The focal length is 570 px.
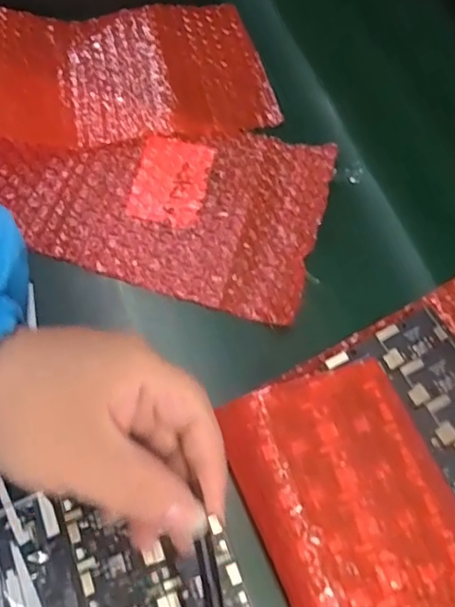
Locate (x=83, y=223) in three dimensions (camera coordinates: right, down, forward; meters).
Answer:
(-0.096, -0.054, 0.368)

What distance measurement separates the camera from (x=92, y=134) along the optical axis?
390 millimetres

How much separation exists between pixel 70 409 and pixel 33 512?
0.442 feet

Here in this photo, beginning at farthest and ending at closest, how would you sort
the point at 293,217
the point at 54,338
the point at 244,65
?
the point at 244,65
the point at 293,217
the point at 54,338

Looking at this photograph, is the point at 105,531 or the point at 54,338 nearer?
the point at 54,338

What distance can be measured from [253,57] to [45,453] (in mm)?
355

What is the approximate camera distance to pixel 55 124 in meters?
0.38

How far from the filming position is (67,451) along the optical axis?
0.655ft

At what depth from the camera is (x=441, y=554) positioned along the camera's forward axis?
0.996 feet

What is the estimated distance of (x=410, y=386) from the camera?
34.9 centimetres

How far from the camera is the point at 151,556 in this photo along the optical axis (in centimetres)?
30.5

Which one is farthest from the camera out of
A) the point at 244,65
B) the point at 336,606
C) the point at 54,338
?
the point at 244,65

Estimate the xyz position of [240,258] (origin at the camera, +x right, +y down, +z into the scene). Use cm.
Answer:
(0.7, -3.1, 37.0)

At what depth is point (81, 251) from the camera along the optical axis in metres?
0.36

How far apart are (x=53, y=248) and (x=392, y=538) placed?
244 mm

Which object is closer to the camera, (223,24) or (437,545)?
(437,545)

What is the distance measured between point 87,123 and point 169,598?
29.2 centimetres

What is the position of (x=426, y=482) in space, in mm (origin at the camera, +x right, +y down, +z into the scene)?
(97, 85, 318)

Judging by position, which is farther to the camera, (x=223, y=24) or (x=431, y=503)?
(x=223, y=24)

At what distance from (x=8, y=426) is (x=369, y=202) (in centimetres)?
28.0

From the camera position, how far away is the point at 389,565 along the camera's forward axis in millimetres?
295

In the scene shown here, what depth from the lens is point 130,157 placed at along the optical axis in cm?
39.1

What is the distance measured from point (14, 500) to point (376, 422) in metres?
0.19
